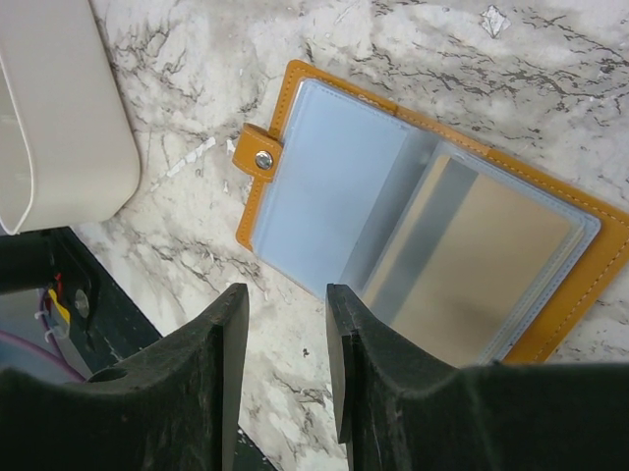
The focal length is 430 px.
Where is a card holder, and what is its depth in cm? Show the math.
Location: (375, 176)
Edges: (239, 143), (584, 310)
Apparent size = sqrt((584 - 239)^2 + (310 - 143)^2) = 383 px
Actual size: about 16.2 cm
Depth = focal length * actual size / apparent size = 430 * 16.2 / 383 = 18.2 cm
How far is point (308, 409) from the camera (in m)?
0.25
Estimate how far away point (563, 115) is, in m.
0.15
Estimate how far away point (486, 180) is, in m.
0.16
